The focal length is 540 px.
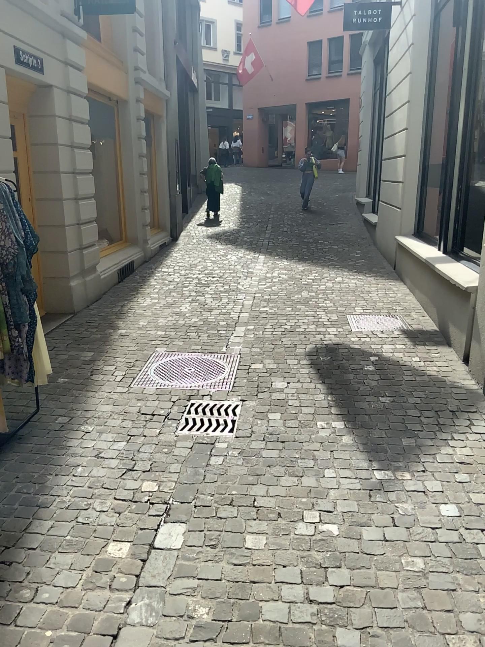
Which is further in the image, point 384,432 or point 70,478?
point 384,432

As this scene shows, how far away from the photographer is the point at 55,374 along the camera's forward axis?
437 centimetres

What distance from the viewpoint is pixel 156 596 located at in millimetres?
2064

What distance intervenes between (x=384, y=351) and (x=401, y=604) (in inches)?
121

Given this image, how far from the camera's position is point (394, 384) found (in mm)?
4168

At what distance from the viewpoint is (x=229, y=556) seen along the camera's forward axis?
2289 mm

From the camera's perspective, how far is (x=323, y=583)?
213 cm

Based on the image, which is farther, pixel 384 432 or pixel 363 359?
pixel 363 359

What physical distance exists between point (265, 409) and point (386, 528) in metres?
1.45

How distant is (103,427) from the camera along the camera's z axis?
11.6ft

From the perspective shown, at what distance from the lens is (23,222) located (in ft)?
10.6

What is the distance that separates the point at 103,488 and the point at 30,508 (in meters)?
0.37

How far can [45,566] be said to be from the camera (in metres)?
2.22

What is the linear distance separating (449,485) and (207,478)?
1.27m

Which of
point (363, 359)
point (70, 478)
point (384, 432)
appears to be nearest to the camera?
point (70, 478)

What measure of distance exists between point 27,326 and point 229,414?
4.74 ft

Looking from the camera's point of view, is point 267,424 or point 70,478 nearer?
point 70,478

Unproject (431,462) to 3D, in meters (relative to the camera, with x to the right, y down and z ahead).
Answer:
(1.07, 0.82, 3.02)

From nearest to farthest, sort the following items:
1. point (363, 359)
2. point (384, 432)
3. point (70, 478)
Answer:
point (70, 478)
point (384, 432)
point (363, 359)

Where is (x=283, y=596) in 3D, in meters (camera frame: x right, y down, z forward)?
(0.16, 1.08, 2.07)

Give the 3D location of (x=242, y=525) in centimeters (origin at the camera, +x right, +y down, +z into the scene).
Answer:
(0, 97, 249)

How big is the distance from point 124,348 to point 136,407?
1105 mm

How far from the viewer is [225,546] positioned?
2354 millimetres
